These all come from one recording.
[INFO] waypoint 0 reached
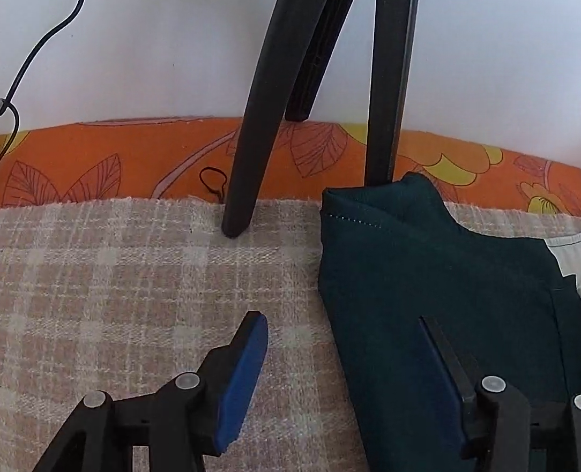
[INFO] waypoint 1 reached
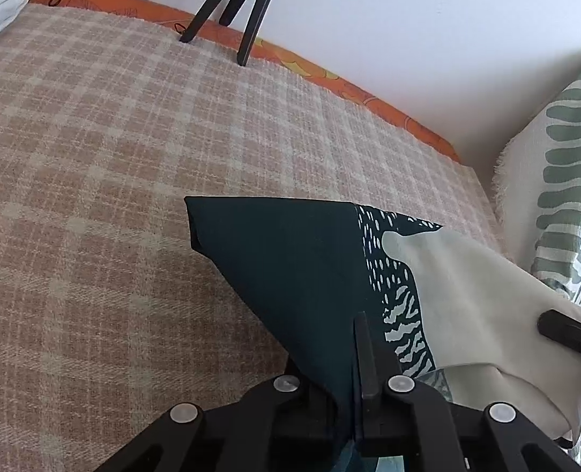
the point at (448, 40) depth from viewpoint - 40 cm
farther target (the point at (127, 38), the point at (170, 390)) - the point at (127, 38)
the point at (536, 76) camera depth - 44 cm
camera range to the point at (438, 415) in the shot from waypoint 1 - 6 cm
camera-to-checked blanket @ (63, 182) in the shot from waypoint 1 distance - 17 cm
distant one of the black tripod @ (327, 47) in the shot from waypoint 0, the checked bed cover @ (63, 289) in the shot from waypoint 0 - the black tripod
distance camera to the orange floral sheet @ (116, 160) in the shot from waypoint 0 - 18 cm
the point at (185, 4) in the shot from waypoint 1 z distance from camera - 33 cm
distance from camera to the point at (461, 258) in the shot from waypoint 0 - 15 cm
